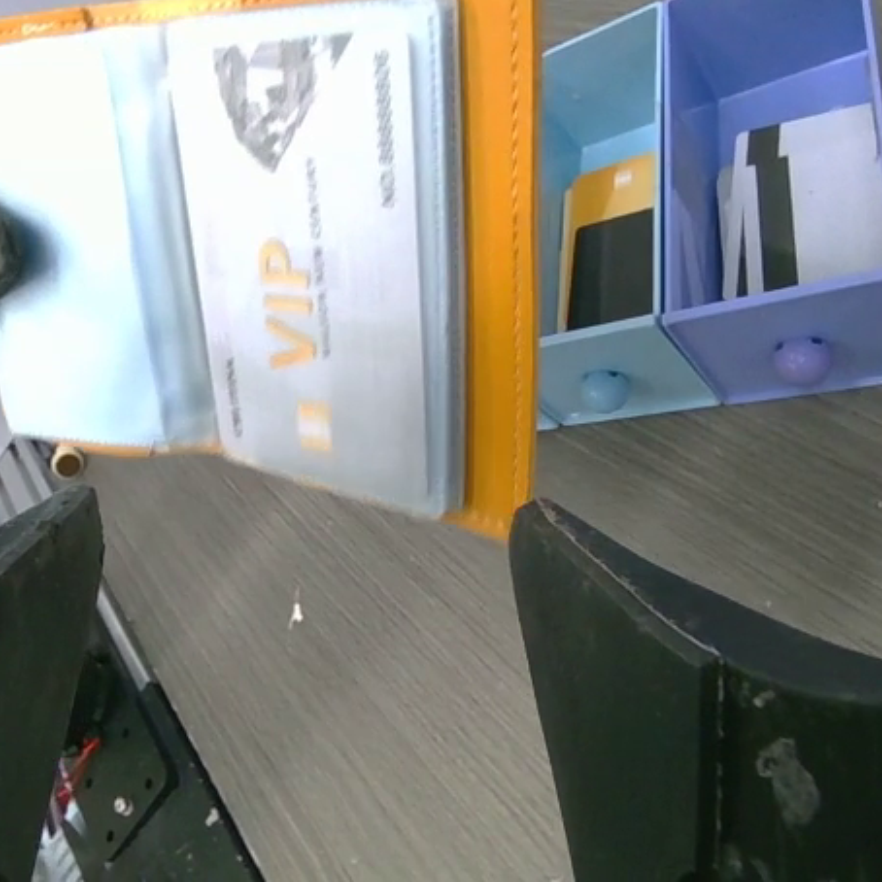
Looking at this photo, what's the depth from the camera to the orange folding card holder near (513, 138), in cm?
13.6 cm

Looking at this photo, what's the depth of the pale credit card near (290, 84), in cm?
14.9 cm

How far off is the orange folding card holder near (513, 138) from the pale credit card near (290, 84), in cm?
4.1 cm

